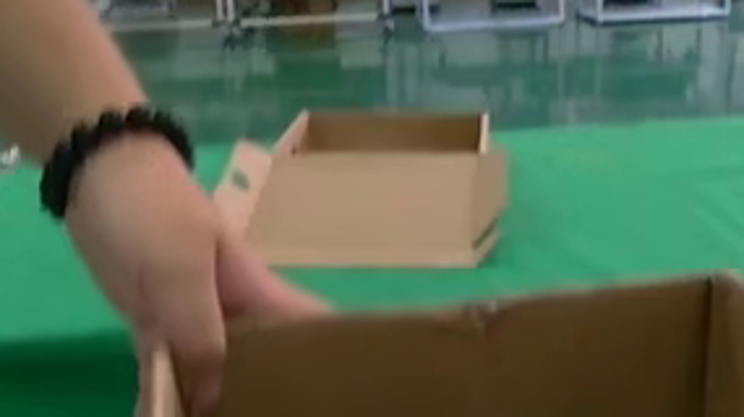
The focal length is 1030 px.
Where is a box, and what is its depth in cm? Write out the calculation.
Position in the image: (356, 188)
Edge pixels: (223, 190), (505, 190)
Apparent size = 505 - 223 = 282 px
Real size ≈ 28.9 cm
Depth = focal length * real size / apparent size = 1030 * 28.9 / 282 = 105.6 cm
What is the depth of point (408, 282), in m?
0.924
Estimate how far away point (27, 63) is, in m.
0.464
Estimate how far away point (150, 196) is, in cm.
42.4
